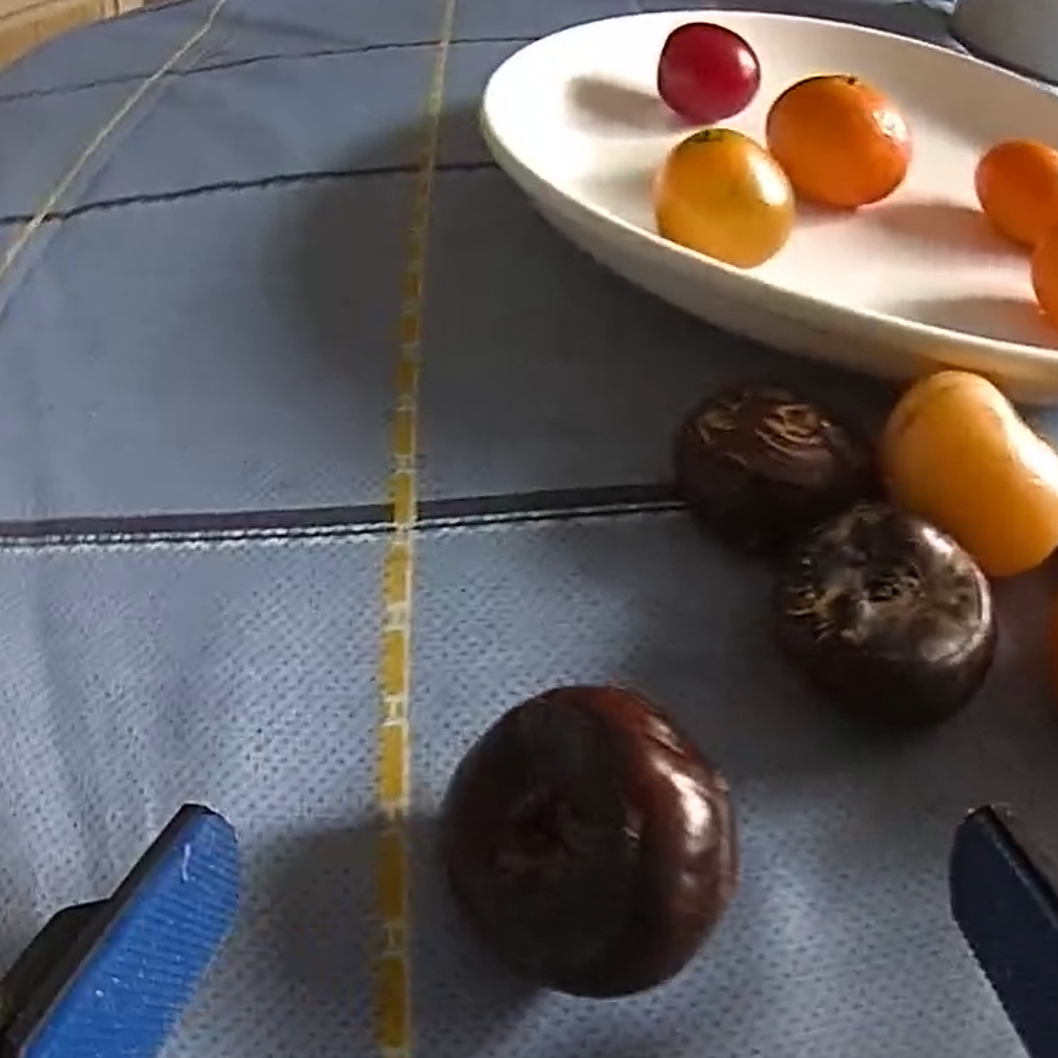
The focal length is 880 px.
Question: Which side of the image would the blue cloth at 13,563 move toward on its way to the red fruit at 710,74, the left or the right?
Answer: right

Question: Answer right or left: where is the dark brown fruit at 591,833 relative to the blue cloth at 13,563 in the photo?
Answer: right

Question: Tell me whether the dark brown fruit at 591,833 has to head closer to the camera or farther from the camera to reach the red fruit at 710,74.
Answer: farther

